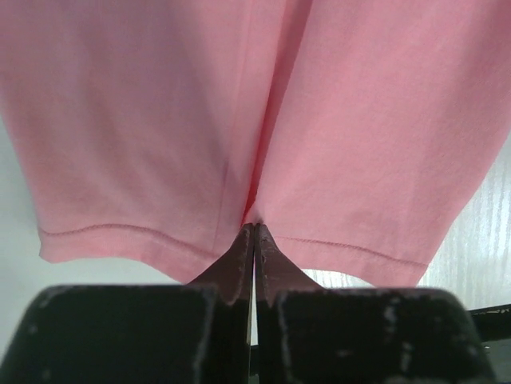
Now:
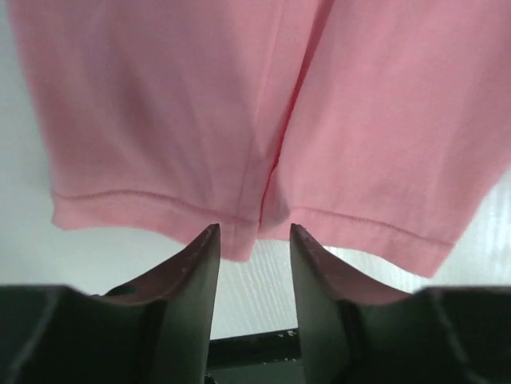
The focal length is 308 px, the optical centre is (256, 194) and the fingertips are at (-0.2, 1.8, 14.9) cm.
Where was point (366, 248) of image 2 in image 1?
[345, 270]
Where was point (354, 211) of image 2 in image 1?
[331, 238]
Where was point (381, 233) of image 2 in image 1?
[358, 256]
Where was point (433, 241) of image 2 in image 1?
[408, 262]
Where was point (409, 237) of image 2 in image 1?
[384, 259]
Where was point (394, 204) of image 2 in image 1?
[369, 230]
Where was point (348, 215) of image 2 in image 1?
[325, 241]
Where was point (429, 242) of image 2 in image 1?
[404, 263]
